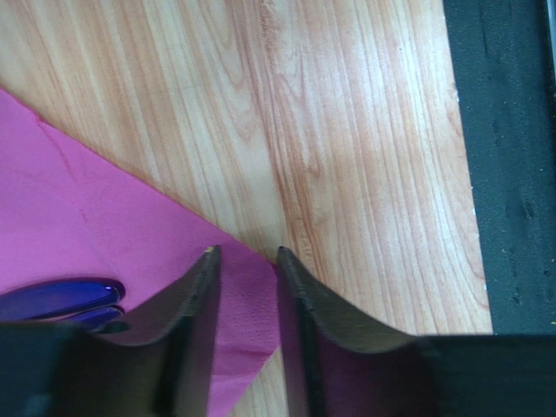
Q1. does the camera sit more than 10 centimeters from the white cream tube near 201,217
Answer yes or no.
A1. I don't see a white cream tube.

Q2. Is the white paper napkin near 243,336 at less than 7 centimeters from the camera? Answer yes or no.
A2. There isn't a white paper napkin in this view.

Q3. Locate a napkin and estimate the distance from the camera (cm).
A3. 6,200, 16 centimeters

